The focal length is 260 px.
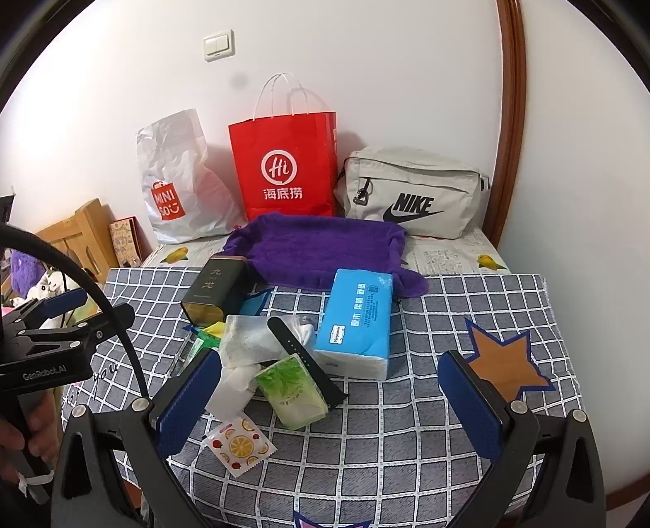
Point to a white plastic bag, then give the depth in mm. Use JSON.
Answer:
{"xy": [175, 178], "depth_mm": 483}

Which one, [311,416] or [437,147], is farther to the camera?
[437,147]

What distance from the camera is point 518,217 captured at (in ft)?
1.914

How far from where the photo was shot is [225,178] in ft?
2.327

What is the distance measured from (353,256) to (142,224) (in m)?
0.848

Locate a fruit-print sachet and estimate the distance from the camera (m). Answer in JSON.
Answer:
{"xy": [238, 443], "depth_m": 0.221}

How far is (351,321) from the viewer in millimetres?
309

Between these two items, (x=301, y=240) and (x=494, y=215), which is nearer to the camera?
(x=301, y=240)

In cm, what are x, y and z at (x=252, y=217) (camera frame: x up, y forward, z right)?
(12.4, 64.6, -19.2)

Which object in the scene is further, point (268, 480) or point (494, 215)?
point (494, 215)

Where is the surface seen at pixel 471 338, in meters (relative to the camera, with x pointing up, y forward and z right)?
(-0.114, 0.337, 0.227)

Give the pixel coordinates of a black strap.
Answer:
(304, 360)

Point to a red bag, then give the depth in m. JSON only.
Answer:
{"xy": [285, 165], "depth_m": 0.544}

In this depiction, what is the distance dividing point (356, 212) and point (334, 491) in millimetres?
538

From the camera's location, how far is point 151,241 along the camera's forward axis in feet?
2.820

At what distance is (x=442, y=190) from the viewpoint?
1.742 feet

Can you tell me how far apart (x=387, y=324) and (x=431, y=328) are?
104 mm

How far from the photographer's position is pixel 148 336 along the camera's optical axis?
362mm

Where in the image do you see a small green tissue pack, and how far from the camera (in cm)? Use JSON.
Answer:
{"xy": [293, 389], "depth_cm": 24.6}

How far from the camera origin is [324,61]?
0.503 m

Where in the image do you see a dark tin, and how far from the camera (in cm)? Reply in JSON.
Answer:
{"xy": [212, 292], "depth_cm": 36.2}

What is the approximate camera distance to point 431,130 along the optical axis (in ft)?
1.941

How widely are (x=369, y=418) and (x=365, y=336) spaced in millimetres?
101
